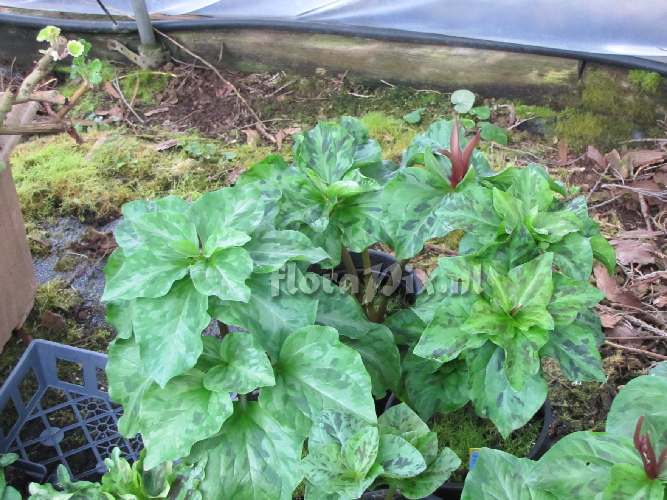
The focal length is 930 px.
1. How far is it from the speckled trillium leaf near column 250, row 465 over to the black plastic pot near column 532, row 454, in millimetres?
346 millimetres
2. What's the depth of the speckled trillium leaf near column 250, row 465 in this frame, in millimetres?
969 millimetres
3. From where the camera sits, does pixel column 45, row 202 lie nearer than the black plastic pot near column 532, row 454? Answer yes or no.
no
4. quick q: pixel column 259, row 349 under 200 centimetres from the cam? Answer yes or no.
yes
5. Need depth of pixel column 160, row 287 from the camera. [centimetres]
93.5 centimetres
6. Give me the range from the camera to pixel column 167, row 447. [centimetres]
92.7 centimetres
